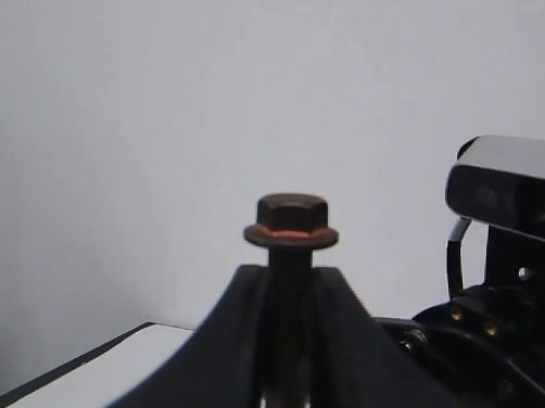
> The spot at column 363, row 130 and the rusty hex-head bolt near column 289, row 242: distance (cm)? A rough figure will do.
59 cm
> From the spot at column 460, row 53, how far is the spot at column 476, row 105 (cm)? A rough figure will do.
6 cm
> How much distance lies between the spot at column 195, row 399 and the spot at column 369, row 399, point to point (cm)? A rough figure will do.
2 cm
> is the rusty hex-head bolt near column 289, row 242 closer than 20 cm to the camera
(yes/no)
yes
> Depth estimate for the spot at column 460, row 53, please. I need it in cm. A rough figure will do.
61 cm
